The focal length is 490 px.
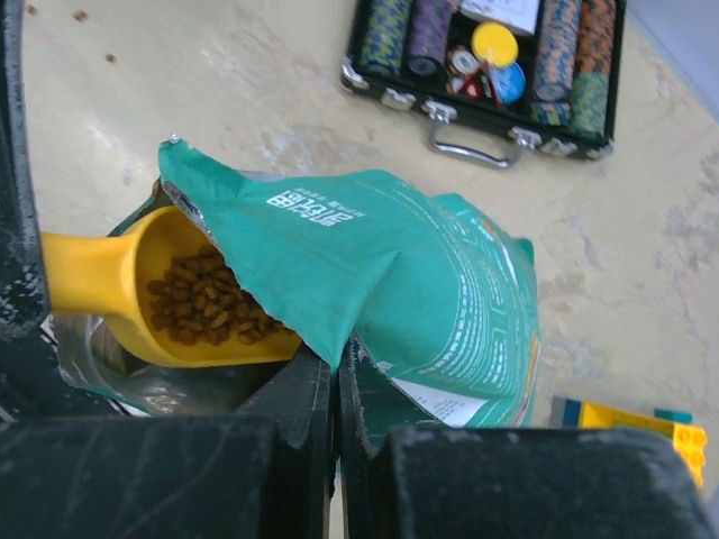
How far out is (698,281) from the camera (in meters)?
0.58

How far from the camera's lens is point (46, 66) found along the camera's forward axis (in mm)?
430

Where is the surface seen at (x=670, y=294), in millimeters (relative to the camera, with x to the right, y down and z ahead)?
(355, 29, 569)

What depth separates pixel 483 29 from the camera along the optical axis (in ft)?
1.71

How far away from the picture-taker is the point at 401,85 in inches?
18.72

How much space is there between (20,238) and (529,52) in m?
0.55

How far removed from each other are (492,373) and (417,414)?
0.10 metres

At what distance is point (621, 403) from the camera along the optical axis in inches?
21.05

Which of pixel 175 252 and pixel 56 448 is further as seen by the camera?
pixel 175 252

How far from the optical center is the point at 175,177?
0.14 metres

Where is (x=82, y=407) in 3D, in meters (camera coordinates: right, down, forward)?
(-0.234, 0.116, 0.399)

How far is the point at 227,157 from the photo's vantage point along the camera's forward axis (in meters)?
0.46

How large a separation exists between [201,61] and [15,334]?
41.9 cm

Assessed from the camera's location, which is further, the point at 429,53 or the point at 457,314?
the point at 429,53

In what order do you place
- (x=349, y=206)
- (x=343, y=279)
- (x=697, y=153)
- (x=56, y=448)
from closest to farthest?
(x=56, y=448) < (x=343, y=279) < (x=349, y=206) < (x=697, y=153)

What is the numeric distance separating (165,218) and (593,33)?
1.806ft

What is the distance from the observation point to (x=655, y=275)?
1.862 ft

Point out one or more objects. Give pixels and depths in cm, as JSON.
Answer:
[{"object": "teal-green pouch", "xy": [382, 270], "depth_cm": 14.0}]
